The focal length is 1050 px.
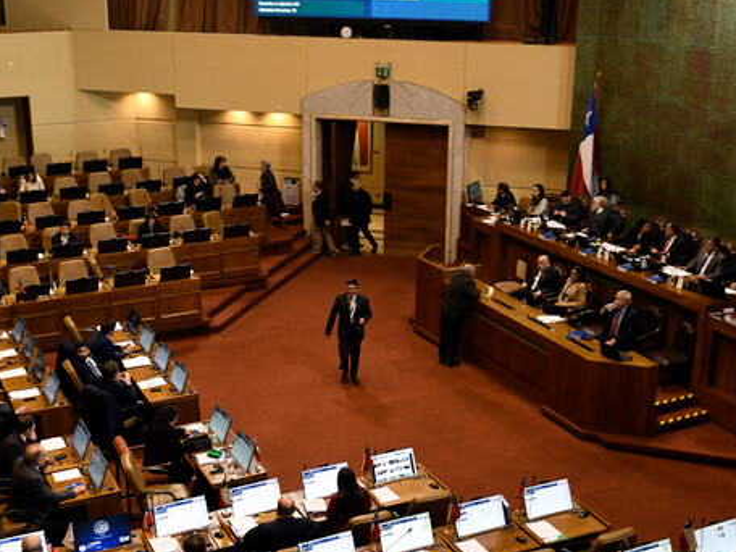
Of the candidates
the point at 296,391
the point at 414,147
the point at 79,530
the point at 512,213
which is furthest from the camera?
the point at 414,147

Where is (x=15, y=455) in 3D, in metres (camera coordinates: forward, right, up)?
(8.83, -2.98, -1.52)

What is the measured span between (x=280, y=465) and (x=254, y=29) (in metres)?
10.8

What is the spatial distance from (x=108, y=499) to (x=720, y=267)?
7.58 m

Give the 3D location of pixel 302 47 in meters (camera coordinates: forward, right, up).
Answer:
(18.20, -1.13, 3.93)

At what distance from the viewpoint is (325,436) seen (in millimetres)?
11123

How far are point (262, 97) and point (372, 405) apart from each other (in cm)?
842

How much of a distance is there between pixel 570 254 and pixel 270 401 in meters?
4.41

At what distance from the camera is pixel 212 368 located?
13025 millimetres

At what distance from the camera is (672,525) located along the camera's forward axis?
9.50m

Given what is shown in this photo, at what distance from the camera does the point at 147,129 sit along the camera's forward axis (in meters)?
20.7

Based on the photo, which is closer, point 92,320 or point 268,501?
point 268,501

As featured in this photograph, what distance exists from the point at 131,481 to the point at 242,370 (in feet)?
13.8

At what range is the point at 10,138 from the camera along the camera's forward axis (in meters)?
20.0

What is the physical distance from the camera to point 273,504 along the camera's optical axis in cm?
836

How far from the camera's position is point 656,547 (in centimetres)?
751

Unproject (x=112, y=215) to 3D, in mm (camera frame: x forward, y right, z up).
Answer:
(16581, -4037, 955)

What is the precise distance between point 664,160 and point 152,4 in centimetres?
978

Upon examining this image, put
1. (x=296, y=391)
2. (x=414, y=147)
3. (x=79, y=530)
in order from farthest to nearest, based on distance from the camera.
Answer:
(x=414, y=147), (x=296, y=391), (x=79, y=530)

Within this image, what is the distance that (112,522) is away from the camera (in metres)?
7.84

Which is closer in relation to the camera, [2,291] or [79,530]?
[79,530]

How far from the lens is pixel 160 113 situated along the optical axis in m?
20.5
